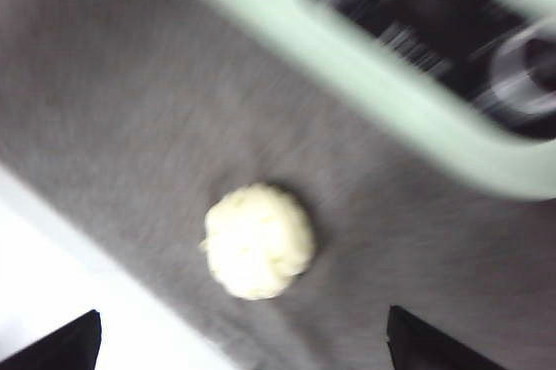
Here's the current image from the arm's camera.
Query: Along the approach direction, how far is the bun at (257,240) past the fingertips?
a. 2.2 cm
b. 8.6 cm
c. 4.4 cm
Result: b. 8.6 cm
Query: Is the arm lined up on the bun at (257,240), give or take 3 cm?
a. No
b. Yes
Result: b. Yes
